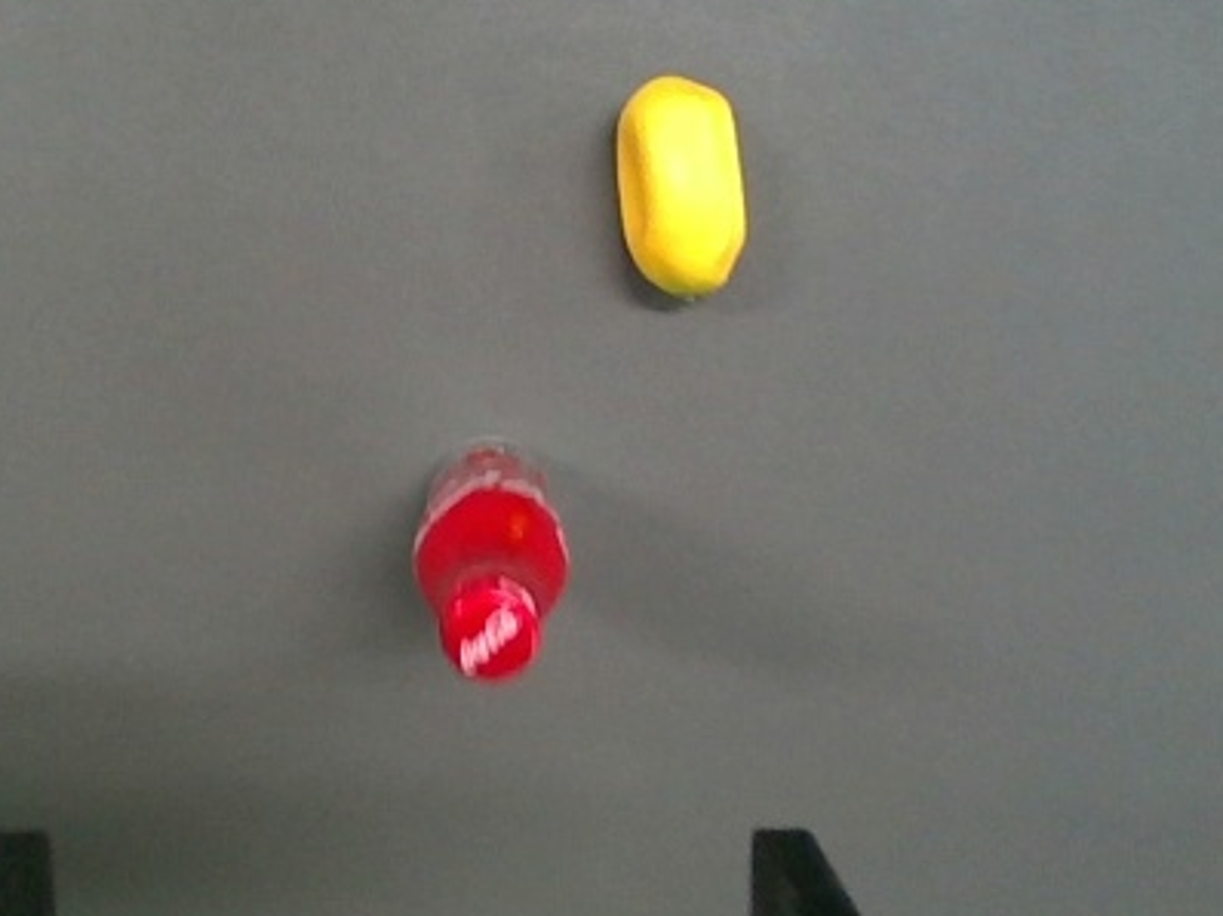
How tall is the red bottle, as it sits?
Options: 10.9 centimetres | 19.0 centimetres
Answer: 19.0 centimetres
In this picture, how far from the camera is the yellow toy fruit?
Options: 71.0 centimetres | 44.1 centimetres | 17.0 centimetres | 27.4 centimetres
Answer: 44.1 centimetres
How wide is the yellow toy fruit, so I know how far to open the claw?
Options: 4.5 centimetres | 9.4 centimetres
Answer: 4.5 centimetres
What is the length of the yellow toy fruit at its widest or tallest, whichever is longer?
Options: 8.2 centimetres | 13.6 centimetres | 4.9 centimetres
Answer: 8.2 centimetres
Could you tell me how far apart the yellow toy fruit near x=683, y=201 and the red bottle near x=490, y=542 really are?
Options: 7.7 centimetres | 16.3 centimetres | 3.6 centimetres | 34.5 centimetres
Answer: 16.3 centimetres
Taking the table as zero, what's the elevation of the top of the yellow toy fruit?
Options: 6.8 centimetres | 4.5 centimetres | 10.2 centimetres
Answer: 4.5 centimetres
